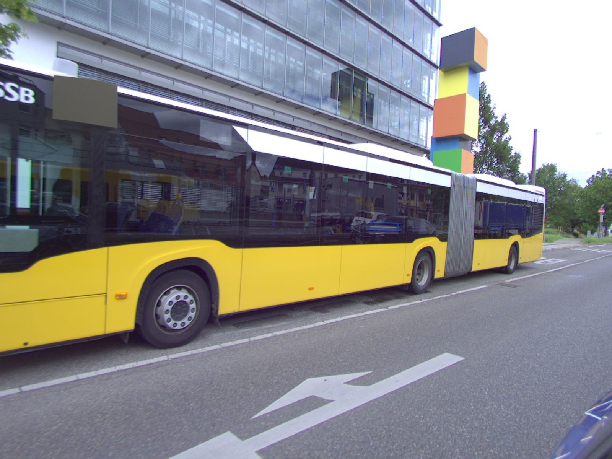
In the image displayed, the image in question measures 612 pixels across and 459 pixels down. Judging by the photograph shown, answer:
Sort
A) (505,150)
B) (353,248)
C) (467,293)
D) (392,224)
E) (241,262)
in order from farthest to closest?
1. (505,150)
2. (467,293)
3. (392,224)
4. (353,248)
5. (241,262)

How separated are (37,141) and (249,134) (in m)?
2.41

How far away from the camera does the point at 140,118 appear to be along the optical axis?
13.2 ft

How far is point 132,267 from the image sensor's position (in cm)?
408

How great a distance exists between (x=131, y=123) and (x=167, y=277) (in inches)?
68.0

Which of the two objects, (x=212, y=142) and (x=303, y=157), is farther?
(x=303, y=157)

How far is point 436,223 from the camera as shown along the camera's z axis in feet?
31.0

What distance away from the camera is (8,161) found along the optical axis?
128 inches

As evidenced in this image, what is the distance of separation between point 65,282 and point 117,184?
1.05 metres

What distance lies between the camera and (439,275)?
30.0 feet

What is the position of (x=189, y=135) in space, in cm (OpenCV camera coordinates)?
(-138, -108, 445)

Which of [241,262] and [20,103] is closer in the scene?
[20,103]

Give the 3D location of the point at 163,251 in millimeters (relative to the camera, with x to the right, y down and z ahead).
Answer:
(-1651, 248, 4325)

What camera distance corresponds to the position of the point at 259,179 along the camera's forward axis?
8267 mm

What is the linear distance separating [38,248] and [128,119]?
4.98 ft

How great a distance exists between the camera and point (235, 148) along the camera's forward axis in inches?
191

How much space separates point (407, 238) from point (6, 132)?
6948 mm

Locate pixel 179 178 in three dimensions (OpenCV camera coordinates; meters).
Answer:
(-1.69, -0.66, 5.02)

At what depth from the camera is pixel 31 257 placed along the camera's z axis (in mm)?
3431

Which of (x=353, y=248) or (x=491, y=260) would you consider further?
(x=491, y=260)

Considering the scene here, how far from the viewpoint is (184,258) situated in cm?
452

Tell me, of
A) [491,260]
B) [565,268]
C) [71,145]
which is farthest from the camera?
[565,268]

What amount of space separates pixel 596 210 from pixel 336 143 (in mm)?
57240
